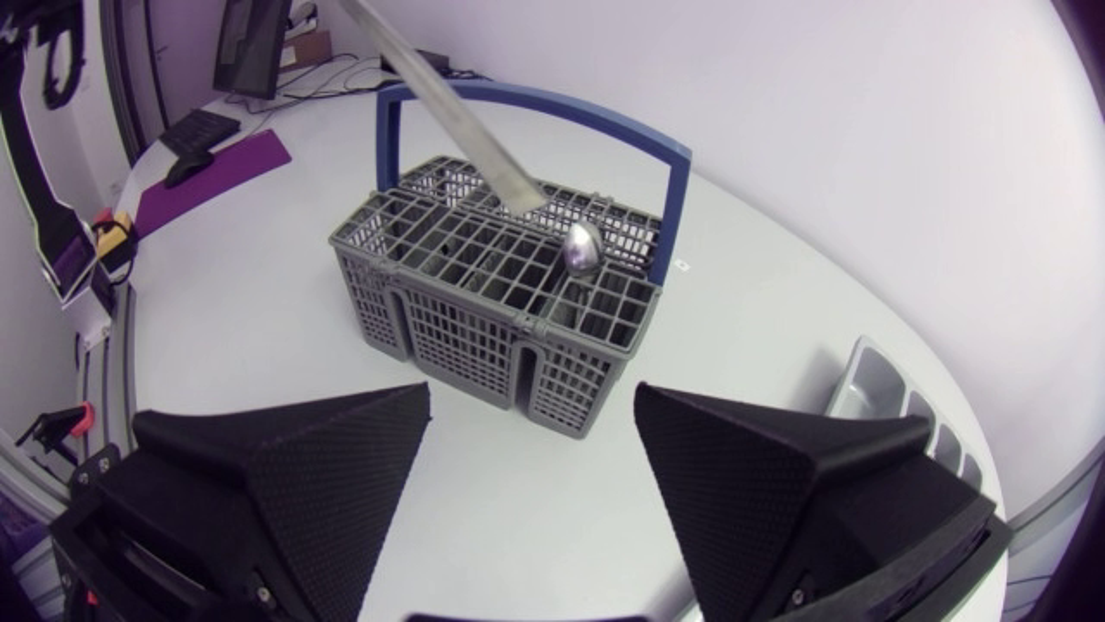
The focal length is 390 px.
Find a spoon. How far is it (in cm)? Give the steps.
Position in the image: (584, 247)
Endpoints: (583, 222), (583, 275)
Apparent size = 275 - 222 = 53 px
Real size ≈ 3.2 cm
Depth = focal length × real size / apparent size = 390 × 3.2 / 53 = 23.5 cm
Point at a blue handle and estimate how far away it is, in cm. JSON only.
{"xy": [556, 107], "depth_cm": 19.5}
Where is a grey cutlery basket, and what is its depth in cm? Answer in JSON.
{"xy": [467, 296], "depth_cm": 21.8}
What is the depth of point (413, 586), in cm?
19.5
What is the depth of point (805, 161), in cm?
50.1
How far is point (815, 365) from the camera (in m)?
0.358
